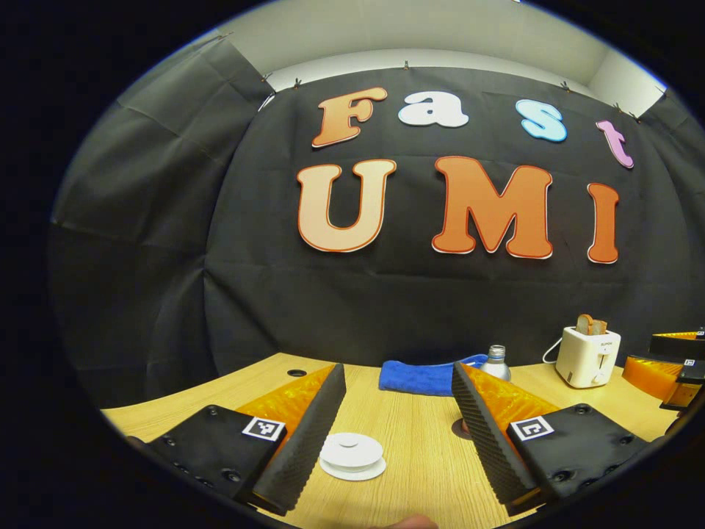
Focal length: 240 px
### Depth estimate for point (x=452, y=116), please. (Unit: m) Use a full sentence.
The z-distance from the camera to point (x=452, y=116) is 0.604 meters.

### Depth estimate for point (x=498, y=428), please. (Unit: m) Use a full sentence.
The z-distance from the camera to point (x=498, y=428) is 0.055 meters.

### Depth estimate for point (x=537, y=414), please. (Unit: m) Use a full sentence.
The z-distance from the camera to point (x=537, y=414) is 0.054 meters.

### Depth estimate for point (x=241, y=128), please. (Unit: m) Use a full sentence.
The z-distance from the camera to point (x=241, y=128) is 0.786 meters.

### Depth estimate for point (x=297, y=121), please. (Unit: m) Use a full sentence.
The z-distance from the camera to point (x=297, y=121) is 0.798 meters.

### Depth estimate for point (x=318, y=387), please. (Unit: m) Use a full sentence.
The z-distance from the camera to point (x=318, y=387) is 0.111 meters.

